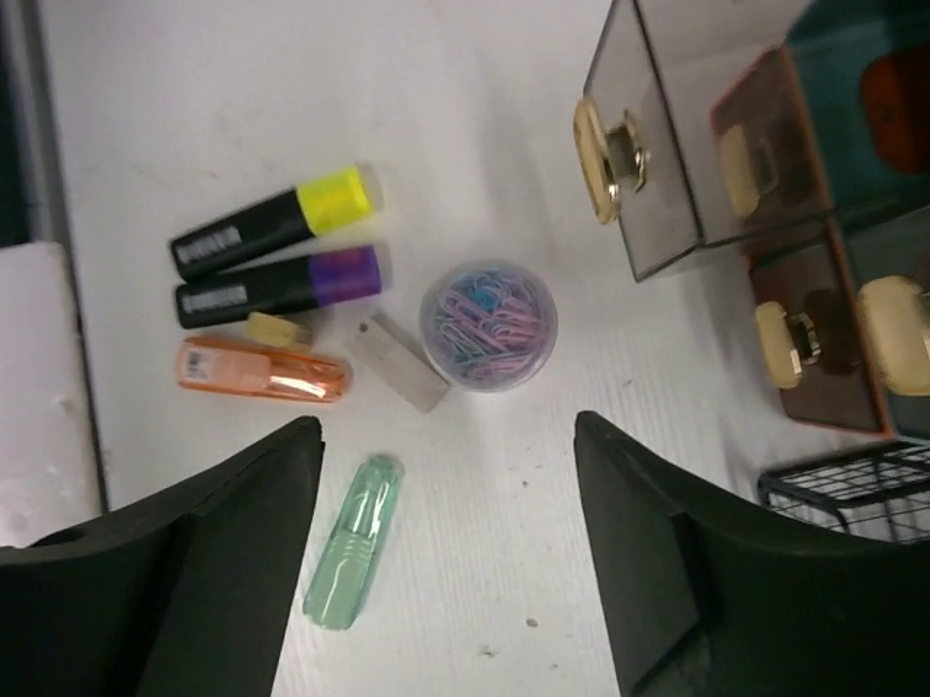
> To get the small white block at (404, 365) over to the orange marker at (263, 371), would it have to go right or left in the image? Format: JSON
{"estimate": "left"}
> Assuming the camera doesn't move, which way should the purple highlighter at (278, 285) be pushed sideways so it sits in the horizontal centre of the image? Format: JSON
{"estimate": "right"}
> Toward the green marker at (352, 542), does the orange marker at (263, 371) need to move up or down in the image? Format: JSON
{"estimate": "down"}
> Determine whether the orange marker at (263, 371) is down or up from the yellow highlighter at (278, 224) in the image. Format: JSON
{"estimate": "down"}
